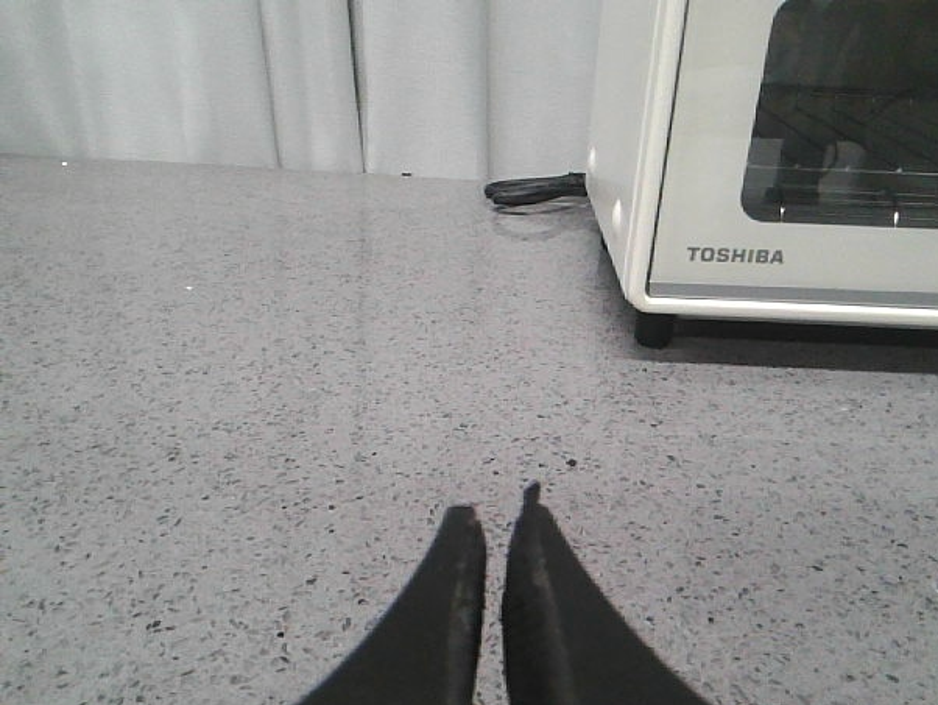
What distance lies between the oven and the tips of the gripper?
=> about 0.242 m
